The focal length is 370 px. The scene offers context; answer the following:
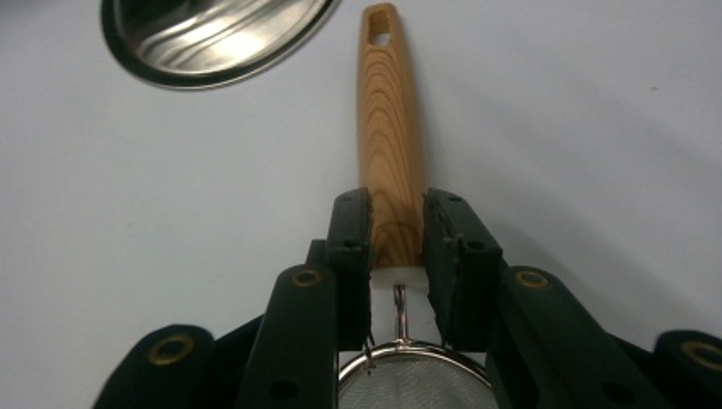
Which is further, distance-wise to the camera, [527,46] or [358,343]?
[527,46]

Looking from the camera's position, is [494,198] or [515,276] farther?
[494,198]

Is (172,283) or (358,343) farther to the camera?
(172,283)

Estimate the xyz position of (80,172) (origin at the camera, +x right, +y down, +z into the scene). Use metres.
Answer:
(-0.138, -0.015, 0.181)

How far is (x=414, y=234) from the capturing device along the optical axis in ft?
0.324

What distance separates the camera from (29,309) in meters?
0.165

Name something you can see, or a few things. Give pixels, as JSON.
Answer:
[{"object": "small mesh strainer", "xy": [418, 380]}]

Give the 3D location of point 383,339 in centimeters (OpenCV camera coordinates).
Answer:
(0.8, 4.4, 11.8)

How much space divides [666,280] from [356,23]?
15.9 centimetres

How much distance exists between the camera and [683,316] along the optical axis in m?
0.117

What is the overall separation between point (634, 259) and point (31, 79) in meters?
0.303

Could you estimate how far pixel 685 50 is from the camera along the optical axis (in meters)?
0.140

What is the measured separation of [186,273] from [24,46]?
0.184 meters

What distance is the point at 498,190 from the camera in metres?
0.139

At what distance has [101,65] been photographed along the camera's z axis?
0.200 metres

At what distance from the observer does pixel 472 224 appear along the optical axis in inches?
3.27

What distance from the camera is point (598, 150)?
0.446ft

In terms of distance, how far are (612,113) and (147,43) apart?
220mm
